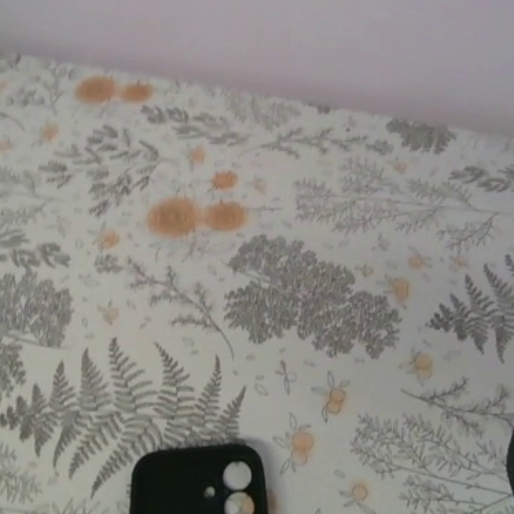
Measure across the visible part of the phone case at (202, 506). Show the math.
Physical size: about 7.7 cm
Edges: (131, 506), (267, 506)
Apparent size = 267 - 131 = 136 px
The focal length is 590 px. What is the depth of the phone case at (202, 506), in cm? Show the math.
Distance from the camera = focal length * physical size / apparent size = 590 * 7.7 / 136 = 33.4 cm
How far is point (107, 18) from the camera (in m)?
0.543
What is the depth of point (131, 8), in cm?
52.6
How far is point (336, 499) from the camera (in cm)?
33.3
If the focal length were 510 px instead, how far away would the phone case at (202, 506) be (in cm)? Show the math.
Distance from the camera = focal length * physical size / apparent size = 510 * 7.7 / 136 = 28.9 cm
